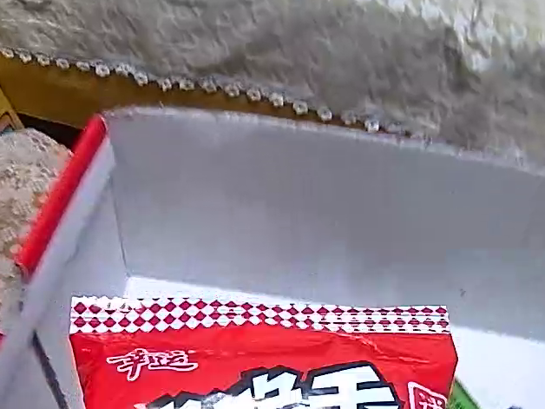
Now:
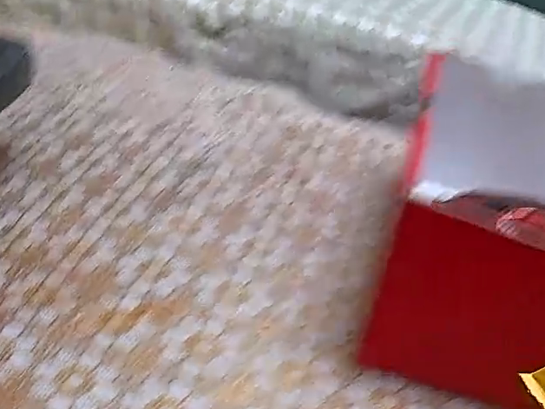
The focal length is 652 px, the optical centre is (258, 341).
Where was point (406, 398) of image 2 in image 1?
out of view
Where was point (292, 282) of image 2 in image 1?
out of view
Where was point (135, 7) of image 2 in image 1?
out of view
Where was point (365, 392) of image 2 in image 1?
out of view
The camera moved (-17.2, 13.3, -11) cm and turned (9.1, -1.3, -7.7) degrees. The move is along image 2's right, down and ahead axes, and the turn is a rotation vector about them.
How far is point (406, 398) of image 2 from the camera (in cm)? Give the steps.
Match in image 1: out of view, so can't triangulate
Depth ≈ 32.2 cm
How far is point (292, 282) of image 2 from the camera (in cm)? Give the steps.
Match in image 1: out of view, so can't triangulate
Depth ≈ 37.5 cm
